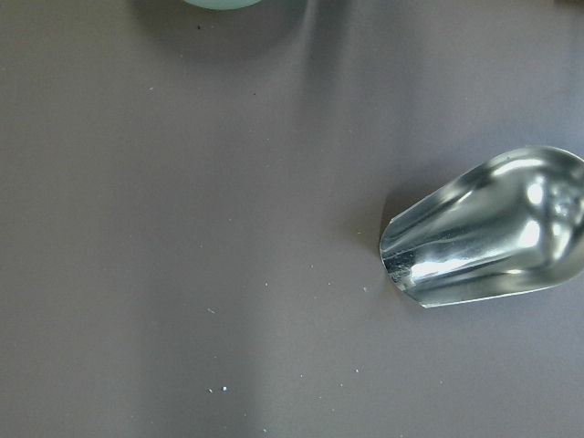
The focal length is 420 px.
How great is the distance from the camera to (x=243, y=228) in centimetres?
32.2

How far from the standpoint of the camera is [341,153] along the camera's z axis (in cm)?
32.1

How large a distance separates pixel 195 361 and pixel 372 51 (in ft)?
0.895

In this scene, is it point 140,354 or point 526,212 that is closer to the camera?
point 526,212

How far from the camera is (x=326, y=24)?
31.9 cm

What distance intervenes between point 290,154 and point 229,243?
0.269 feet

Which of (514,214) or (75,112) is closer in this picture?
(514,214)

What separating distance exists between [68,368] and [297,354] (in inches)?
6.96

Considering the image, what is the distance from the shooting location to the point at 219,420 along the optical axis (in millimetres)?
326

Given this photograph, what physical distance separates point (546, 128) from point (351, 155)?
0.150 meters

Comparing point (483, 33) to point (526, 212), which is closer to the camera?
point (526, 212)

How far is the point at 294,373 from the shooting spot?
0.325 m

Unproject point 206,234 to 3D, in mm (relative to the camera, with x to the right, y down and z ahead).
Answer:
(-66, 13, 322)

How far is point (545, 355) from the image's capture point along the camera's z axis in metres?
0.326

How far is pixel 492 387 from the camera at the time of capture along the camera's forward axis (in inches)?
12.85

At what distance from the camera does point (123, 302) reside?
323 millimetres

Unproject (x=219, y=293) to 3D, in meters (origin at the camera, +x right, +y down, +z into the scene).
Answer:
(-0.056, 0.058, 0.323)

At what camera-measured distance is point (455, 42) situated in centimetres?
31.9

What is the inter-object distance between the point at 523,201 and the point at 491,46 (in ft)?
0.397

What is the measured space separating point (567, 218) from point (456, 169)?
0.270 ft

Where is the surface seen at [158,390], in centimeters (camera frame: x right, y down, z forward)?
(-10.4, 13.3, 32.5)
